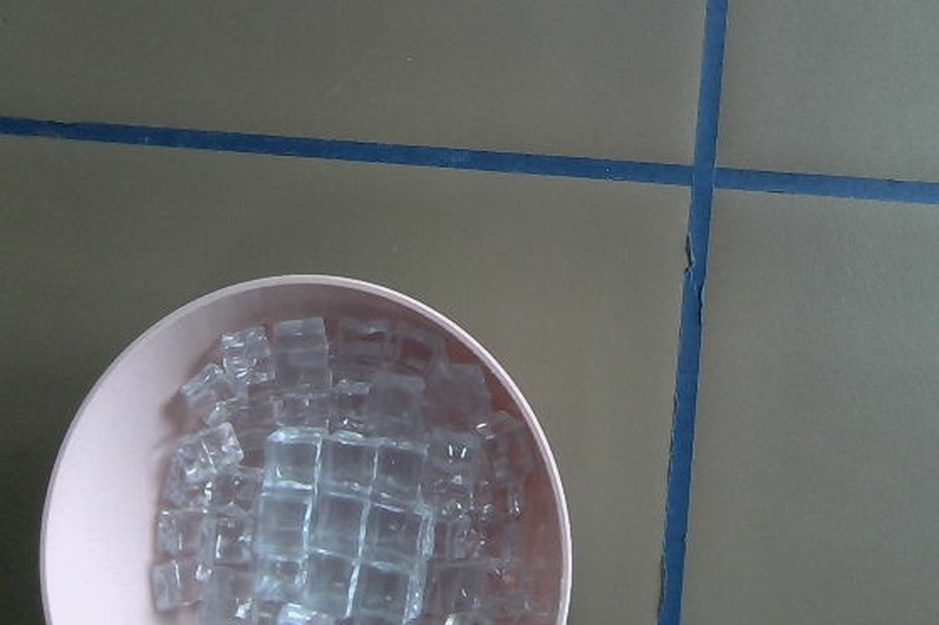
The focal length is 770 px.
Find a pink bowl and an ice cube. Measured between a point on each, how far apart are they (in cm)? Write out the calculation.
Pink bowl: at (103, 500), depth ≈ 31.9 cm
Ice cube: at (176, 578), depth ≈ 33.6 cm
Offset in the image plane ≈ 4.6 cm
Depth offset = 33.6 - 31.9 = 1.7 cm
Distance = √(offset in the image plane² + depth offset²) = √(4.6² + 1.7²) = 4.9 cm
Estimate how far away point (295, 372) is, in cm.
33.9
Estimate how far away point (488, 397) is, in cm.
33.1
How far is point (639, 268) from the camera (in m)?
0.378
